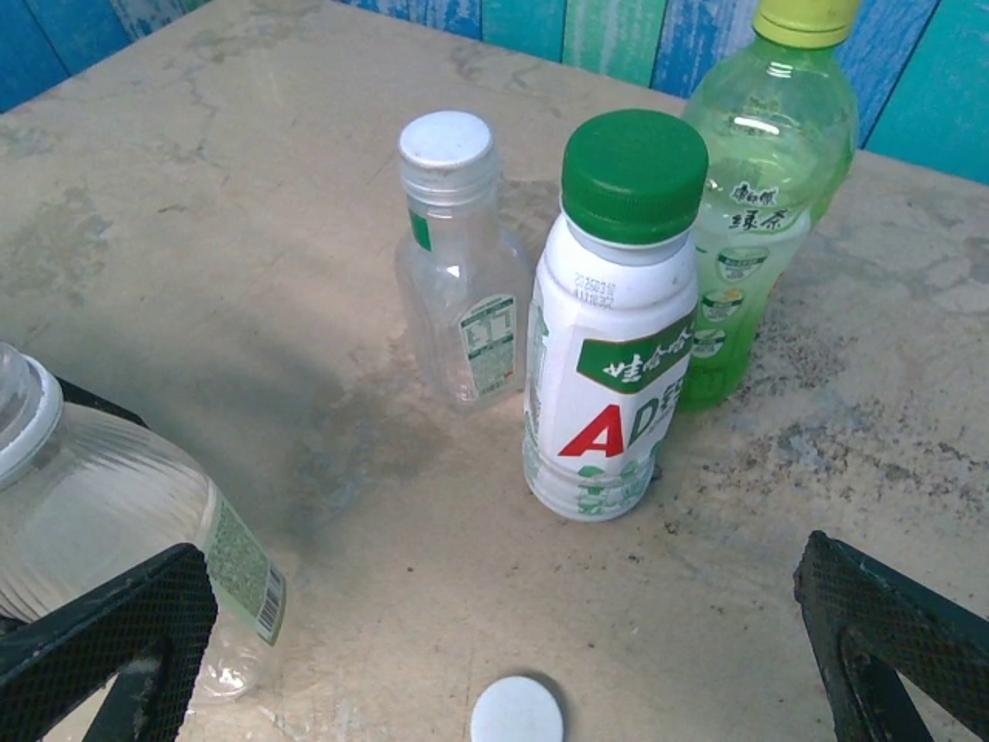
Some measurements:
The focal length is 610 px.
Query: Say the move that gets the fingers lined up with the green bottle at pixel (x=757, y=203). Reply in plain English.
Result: For a straight-on approach to the green bottle at pixel (x=757, y=203), shift the end effector 93 millimeters right and 24 millimeters up.
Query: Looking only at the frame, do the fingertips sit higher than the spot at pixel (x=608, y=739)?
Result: Yes.
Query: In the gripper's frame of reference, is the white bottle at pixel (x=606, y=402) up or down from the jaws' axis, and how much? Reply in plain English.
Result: The up/down move of the end effector in its own frame that lines it up with the white bottle at pixel (x=606, y=402) is 39 millimeters down.
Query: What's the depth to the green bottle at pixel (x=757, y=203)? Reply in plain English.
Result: The distance between the camera and the green bottle at pixel (x=757, y=203) comes out to 220 millimeters.
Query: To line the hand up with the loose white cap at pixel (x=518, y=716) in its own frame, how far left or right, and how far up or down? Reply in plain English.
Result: To center the loose white cap at pixel (x=518, y=716) on the tool axis, the gripper moves 7 millimeters right and 176 millimeters down.
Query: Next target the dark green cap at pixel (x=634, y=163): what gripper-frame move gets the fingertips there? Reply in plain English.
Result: Using the gripper's own axes, the move from the fingertips to the dark green cap at pixel (x=634, y=163) is 35 millimeters right, 46 millimeters up and 101 millimeters forward.
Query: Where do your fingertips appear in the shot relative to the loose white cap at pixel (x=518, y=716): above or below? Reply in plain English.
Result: The fingertips appear above the loose white cap at pixel (x=518, y=716) in the shot.
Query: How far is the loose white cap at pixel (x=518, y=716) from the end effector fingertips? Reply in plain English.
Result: Measured from the fingertips, the loose white cap at pixel (x=518, y=716) is 196 millimeters away.
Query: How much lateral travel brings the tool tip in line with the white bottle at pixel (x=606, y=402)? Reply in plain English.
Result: The off-center distance of the white bottle at pixel (x=606, y=402) from the gripper centerline is 37 millimeters right.
